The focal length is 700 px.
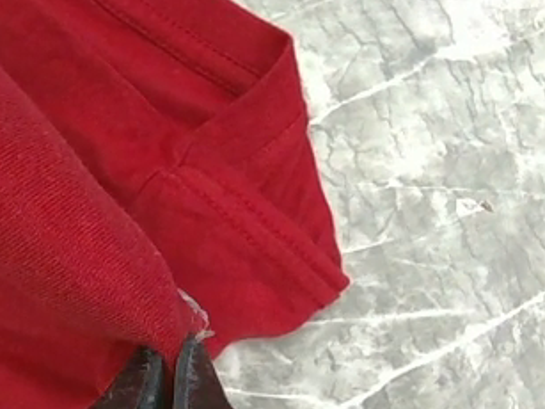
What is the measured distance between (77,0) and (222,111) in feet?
0.193

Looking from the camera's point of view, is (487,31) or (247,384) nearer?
(247,384)

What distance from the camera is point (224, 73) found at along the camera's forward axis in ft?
0.787

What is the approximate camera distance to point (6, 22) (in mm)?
218

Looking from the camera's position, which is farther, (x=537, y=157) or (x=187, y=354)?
(x=537, y=157)

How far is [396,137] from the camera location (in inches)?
10.53

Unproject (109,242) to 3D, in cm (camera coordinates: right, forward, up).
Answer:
(-3.6, 15.1, -0.8)

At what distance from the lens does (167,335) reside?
148 millimetres

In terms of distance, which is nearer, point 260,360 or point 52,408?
point 52,408

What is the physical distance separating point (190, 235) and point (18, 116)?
0.259ft

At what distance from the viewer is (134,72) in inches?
9.04

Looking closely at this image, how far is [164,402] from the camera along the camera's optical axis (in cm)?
11.0

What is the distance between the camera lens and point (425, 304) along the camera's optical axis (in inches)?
10.46

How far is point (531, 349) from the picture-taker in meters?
0.280

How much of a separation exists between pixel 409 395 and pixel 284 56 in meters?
0.130

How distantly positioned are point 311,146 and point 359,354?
77 mm

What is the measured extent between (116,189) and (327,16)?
0.101m

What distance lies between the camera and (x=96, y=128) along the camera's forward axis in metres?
0.224

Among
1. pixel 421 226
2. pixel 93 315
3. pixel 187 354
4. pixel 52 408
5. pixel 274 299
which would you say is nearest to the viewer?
pixel 187 354

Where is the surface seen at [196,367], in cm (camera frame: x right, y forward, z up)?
(-1.4, 12.2, -2.9)

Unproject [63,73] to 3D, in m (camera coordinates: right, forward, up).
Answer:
(-0.067, 0.223, 0.042)

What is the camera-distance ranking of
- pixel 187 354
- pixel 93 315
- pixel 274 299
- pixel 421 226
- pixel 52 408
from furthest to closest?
1. pixel 421 226
2. pixel 274 299
3. pixel 52 408
4. pixel 93 315
5. pixel 187 354

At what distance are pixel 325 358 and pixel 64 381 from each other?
0.311 ft
